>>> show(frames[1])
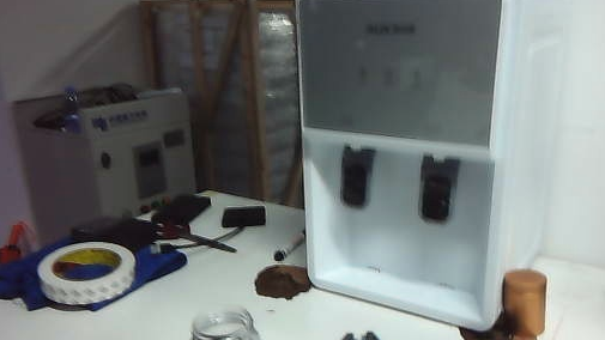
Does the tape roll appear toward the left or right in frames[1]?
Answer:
left
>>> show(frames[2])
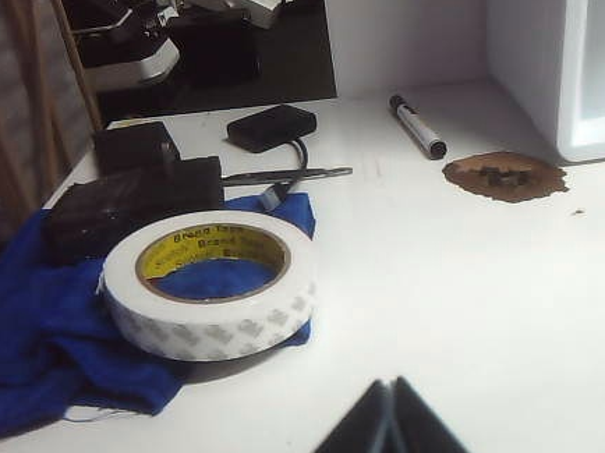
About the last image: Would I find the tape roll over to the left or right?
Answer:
left
